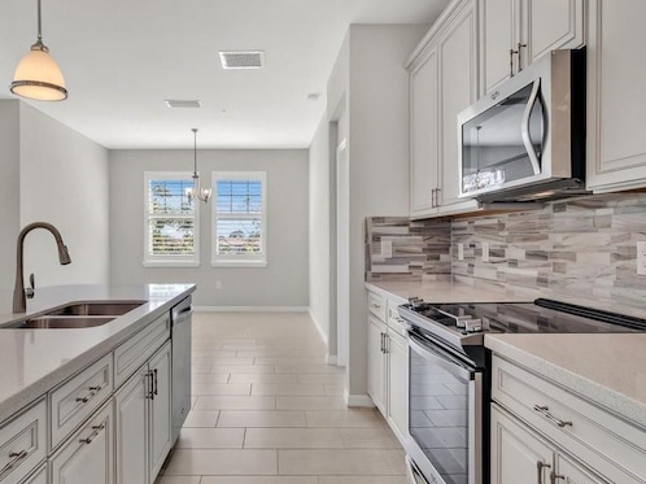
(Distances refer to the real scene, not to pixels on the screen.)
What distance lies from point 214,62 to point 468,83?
256cm

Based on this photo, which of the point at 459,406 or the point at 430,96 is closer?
the point at 459,406

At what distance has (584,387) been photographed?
3.44ft

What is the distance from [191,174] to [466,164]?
6456mm

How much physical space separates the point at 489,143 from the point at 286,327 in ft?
15.9

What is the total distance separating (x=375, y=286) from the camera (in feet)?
10.3

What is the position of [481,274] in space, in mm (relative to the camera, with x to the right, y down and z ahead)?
(1005, 205, 2975)

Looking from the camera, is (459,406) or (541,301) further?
(541,301)

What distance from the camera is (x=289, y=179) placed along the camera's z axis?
8.03 metres

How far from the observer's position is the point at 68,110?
565cm

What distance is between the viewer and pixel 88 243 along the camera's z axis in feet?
23.6

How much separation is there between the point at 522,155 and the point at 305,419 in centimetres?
224

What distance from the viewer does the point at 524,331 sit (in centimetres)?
158

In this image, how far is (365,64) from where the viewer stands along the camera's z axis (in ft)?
11.3

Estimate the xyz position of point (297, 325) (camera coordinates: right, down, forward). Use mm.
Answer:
(-362, 1183, 6678)

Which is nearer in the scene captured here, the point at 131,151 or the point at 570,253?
the point at 570,253

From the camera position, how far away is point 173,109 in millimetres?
5622

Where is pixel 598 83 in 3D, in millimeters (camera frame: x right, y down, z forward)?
(873, -502, 1495)

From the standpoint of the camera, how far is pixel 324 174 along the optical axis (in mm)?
5374

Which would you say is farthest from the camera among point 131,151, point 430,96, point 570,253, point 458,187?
point 131,151

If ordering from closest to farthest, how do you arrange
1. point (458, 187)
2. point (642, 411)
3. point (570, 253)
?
point (642, 411)
point (570, 253)
point (458, 187)

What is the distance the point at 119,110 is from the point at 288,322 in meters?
3.61

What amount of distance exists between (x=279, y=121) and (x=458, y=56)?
3881mm
